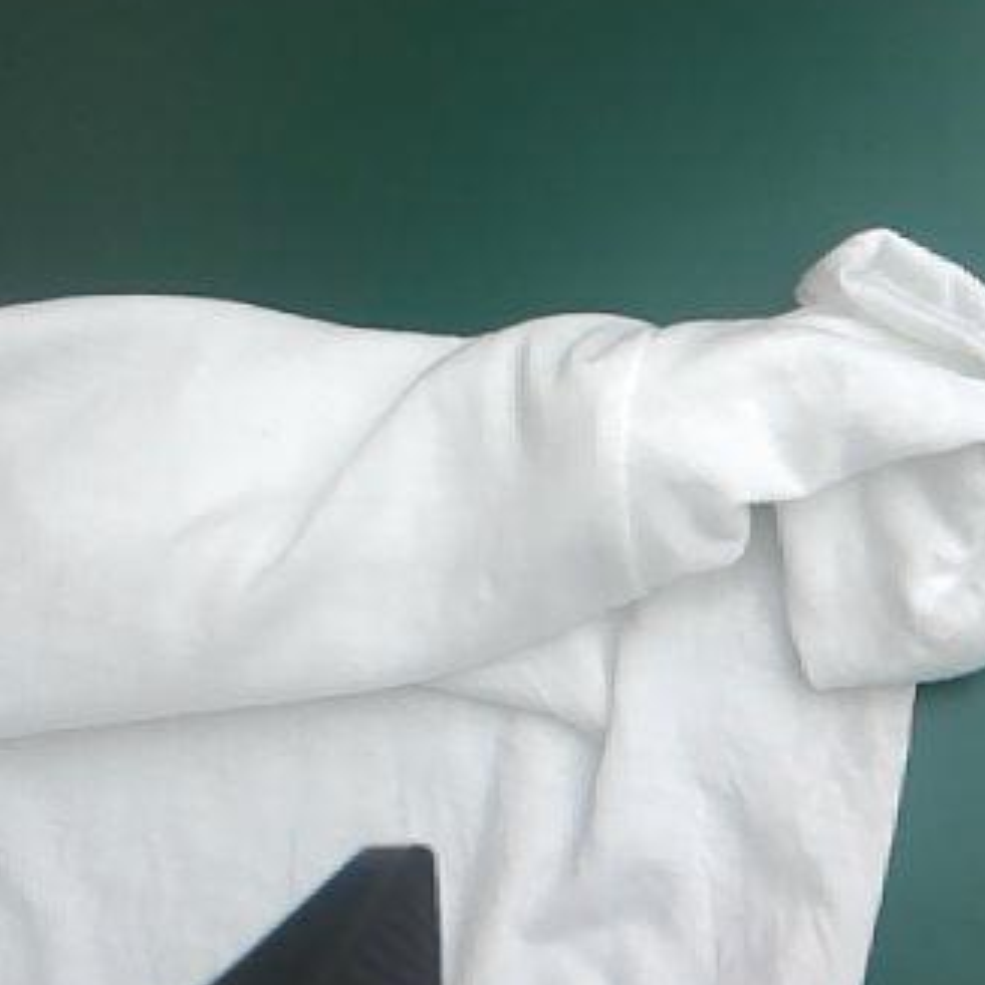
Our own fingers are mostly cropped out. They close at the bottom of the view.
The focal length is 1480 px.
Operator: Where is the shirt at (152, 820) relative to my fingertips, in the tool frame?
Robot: 5.3 in left, 4.2 in down, 8.0 in forward
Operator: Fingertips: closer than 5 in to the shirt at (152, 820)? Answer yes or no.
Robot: no
